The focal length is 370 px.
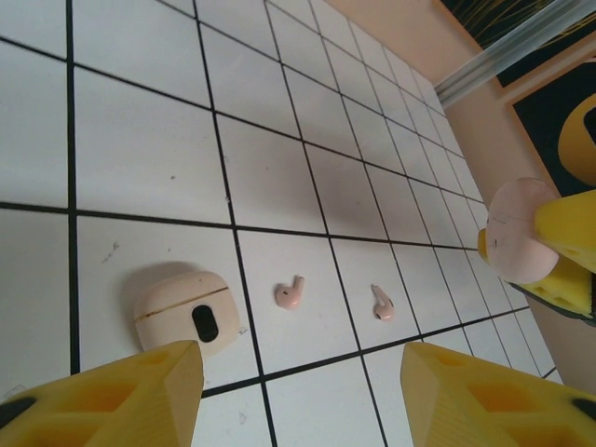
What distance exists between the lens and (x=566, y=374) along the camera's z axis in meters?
0.638

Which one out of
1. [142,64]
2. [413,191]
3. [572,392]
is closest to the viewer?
[572,392]

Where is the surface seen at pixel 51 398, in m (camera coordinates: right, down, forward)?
(-0.042, 0.030, 0.063)

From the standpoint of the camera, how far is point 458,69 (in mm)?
788

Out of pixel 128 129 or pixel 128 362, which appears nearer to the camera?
pixel 128 362

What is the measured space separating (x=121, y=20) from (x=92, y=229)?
167 millimetres

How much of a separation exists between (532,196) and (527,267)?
0.031 m

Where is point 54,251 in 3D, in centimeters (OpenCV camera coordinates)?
(-11.5, 1.3, 17.4)

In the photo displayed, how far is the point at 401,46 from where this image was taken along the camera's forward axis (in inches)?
26.99

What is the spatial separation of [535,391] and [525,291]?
0.564 ft

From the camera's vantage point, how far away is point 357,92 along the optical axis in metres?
0.500

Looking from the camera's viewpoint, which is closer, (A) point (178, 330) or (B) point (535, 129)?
(A) point (178, 330)

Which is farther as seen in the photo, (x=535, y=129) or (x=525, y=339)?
(x=535, y=129)

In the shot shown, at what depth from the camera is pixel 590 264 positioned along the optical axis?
0.144 meters

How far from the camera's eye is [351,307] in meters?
0.306

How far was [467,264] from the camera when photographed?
51.6 centimetres

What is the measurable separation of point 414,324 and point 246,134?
0.241 metres

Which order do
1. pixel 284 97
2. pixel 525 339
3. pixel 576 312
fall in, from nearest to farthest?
1. pixel 576 312
2. pixel 284 97
3. pixel 525 339

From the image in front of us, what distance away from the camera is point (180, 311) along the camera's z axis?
0.589ft

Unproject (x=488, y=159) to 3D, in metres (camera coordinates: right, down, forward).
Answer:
(0.400, -0.137, 0.762)

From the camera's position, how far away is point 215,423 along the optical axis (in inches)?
7.55

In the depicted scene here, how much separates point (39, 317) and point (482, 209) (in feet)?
2.283

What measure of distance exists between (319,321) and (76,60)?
236mm
